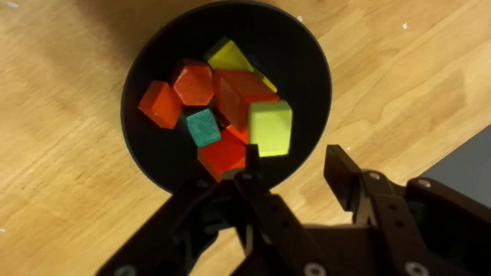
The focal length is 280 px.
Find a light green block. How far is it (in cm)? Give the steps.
Pixel: (270, 130)
Endpoints: (270, 101), (270, 156)
Size in pixels = 156 − 101 = 55 px
True size ≈ 4.0 cm
Distance from the camera = focal length × true size / size in pixels = 280 × 4.0 / 55 = 20.4 cm
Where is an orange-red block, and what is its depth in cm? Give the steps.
Pixel: (163, 105)
Endpoints: (146, 91), (178, 117)
Size in pixels = √((178 − 146)² + (117 − 91)²) = 41 px
True size ≈ 3.4 cm
Distance from the camera = focal length × true size / size in pixels = 280 × 3.4 / 41 = 23.2 cm
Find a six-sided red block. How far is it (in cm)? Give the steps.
Pixel: (193, 86)
Endpoints: (193, 60), (193, 105)
Size in pixels = 105 − 60 = 45 px
True size ≈ 3.9 cm
Distance from the camera = focal length × true size / size in pixels = 280 × 3.9 / 45 = 24.3 cm
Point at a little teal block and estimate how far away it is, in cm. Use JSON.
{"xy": [204, 127], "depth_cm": 25.0}
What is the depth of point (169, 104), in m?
0.235
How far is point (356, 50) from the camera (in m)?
0.305
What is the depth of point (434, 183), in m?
0.118
